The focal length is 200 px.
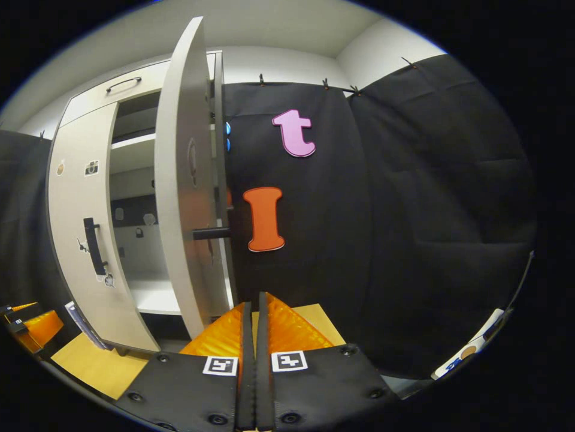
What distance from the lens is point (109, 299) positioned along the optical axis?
200 mm

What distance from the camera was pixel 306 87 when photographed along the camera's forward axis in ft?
2.765

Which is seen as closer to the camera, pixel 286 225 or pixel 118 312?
pixel 118 312

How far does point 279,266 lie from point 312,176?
1.604 ft

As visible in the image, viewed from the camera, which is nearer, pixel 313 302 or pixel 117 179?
pixel 117 179

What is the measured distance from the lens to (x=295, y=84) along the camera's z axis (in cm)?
82.9

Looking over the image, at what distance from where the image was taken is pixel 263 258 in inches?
32.99

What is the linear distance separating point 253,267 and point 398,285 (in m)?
0.755

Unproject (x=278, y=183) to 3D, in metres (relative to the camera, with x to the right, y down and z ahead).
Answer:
(-0.038, -0.163, 0.833)

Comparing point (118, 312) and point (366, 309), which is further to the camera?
point (366, 309)

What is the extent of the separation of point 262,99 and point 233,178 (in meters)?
0.493

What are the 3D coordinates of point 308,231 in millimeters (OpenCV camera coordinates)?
(100, 82, 878)

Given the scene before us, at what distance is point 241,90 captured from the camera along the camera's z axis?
765 millimetres

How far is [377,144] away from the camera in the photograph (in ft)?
2.883

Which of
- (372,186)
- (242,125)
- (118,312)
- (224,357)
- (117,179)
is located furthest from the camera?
(372,186)

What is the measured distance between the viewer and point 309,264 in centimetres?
89.1

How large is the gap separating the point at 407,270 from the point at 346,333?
1.978ft

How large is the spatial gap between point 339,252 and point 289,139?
65.6cm

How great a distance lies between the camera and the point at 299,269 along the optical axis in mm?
882

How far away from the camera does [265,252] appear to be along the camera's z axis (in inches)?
32.97

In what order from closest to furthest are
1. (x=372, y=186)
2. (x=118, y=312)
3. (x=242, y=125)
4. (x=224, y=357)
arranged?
(x=224, y=357), (x=118, y=312), (x=242, y=125), (x=372, y=186)

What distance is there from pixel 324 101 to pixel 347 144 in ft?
1.004

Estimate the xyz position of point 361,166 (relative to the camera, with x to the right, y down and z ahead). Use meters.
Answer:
(0.398, -0.290, 0.930)
